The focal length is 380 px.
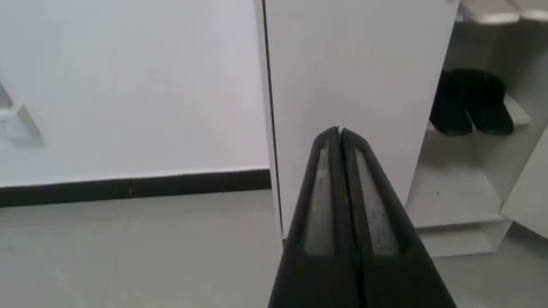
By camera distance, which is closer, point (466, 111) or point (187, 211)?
point (466, 111)

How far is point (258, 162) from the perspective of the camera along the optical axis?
2.916ft

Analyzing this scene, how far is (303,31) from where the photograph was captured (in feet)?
1.364

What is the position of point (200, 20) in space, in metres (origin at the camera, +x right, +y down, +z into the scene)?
(-0.126, -0.232, 0.668)

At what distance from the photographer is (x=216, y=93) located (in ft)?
2.507

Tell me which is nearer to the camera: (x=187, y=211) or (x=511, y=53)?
(x=511, y=53)

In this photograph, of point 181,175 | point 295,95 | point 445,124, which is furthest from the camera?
point 181,175

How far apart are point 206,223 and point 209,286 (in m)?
0.154

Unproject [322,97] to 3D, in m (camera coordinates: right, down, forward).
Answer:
(0.062, -0.071, 0.476)

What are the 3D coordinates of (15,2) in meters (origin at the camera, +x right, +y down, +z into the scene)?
(-0.414, -0.244, 0.649)

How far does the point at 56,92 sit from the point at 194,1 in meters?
0.330

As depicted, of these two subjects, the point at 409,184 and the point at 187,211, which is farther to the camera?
the point at 187,211

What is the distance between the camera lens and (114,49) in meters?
0.703

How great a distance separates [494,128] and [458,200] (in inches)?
7.91

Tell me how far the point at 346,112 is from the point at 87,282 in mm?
642

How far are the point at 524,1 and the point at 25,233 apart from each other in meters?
1.052

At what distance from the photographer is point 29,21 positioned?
2.192 ft

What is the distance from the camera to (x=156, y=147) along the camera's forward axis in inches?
33.46

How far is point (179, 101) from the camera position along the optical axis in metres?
0.775

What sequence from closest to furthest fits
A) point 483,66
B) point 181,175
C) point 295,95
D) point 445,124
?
point 295,95 < point 445,124 < point 483,66 < point 181,175

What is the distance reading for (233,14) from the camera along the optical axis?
66.1 centimetres

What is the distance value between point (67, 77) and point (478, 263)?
0.898 m

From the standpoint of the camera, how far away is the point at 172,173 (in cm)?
90.0
